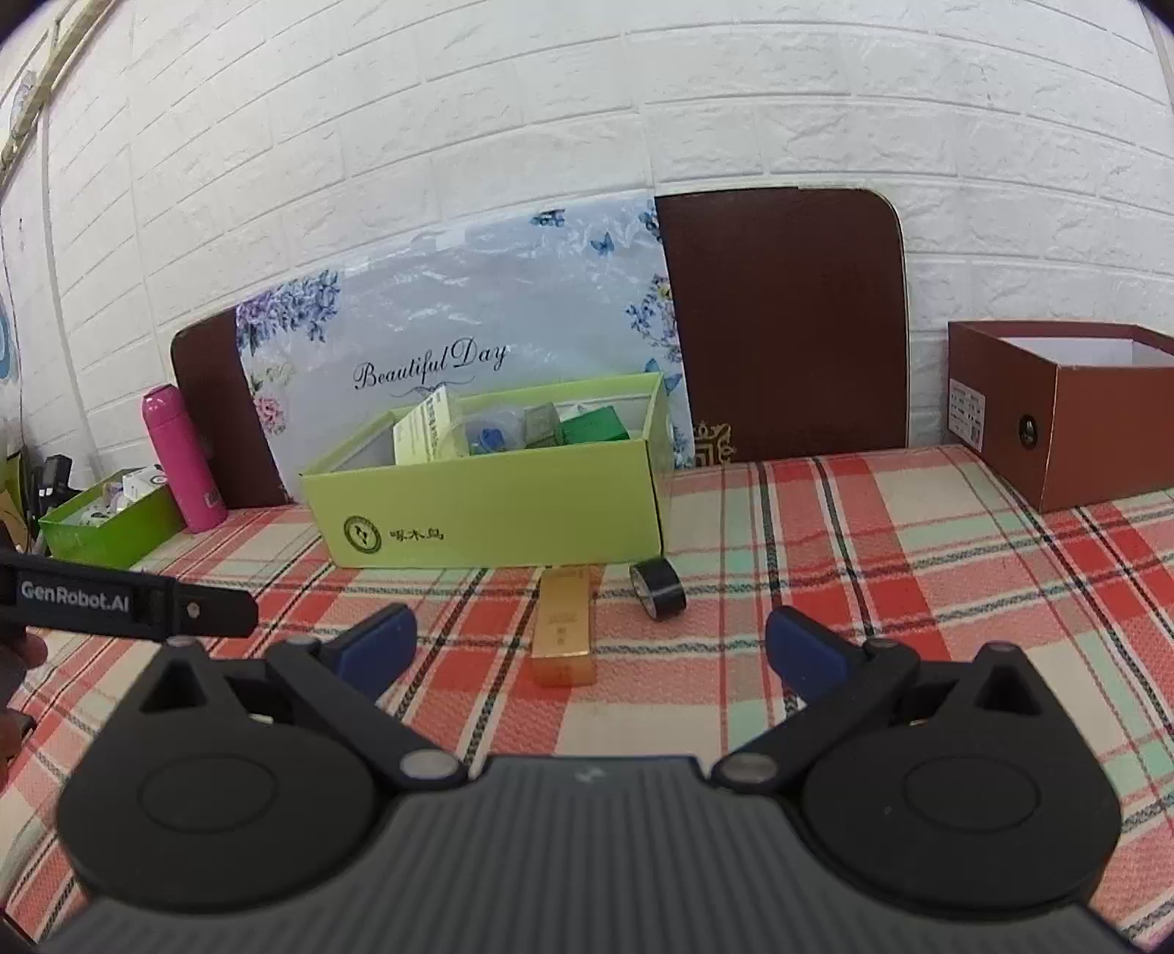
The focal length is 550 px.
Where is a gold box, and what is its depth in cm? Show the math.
Pixel: (563, 632)
Opposite edges: (533, 625), (594, 627)
Apparent span = √((594 - 533)² + (627 - 625)²) = 61 px
True span ≈ 3.4 cm
Depth = focal length × true span / apparent span = 550 × 3.4 / 61 = 30.7 cm
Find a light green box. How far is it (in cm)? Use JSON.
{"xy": [500, 525], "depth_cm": 37.5}
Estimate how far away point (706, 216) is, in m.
0.415
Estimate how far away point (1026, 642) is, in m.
0.215
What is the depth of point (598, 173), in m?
0.435
